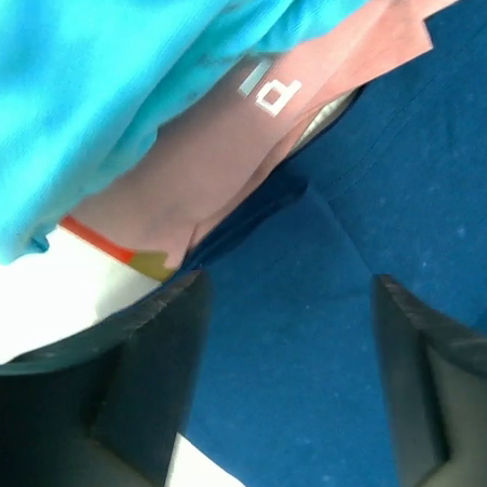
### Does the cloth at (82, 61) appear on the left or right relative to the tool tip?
Left

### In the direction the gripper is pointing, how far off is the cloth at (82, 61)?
1.2 cm

